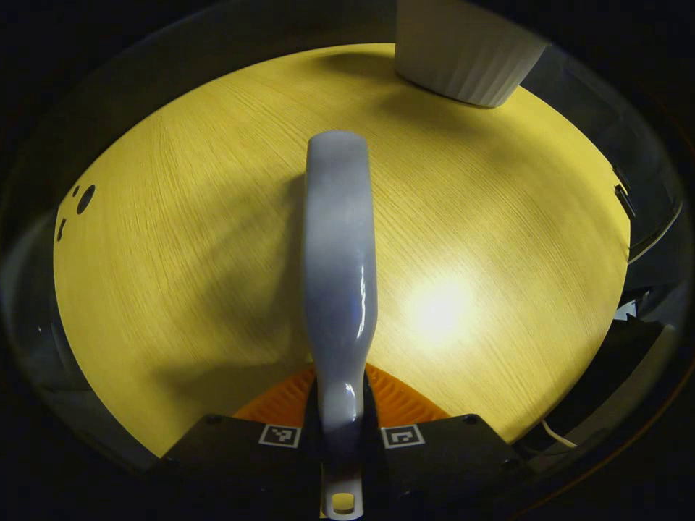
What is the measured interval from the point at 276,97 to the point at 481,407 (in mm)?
451

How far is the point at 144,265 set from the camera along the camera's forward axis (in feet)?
0.55

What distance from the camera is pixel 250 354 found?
0.16 meters

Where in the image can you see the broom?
[339, 253]

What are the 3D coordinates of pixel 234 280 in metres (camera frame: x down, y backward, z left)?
(0.018, -0.172, 0.092)

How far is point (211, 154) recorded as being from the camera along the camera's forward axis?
19.3cm

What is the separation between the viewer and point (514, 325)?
0.17m

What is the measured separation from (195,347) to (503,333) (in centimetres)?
27.4

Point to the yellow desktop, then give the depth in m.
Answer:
(184, 253), 0.174 m

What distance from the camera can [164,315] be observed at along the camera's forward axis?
0.16m

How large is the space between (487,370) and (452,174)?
20.8cm

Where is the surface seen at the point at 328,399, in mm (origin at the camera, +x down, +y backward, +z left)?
(73, -89, 8)

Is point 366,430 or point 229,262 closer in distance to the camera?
point 366,430

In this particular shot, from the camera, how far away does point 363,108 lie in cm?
20.9

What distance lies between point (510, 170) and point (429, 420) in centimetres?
27.9

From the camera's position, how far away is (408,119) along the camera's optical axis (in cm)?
20.6

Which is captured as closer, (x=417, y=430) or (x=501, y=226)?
(x=417, y=430)

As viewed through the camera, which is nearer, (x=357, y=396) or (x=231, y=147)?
(x=357, y=396)

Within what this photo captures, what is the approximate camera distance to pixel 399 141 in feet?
0.65
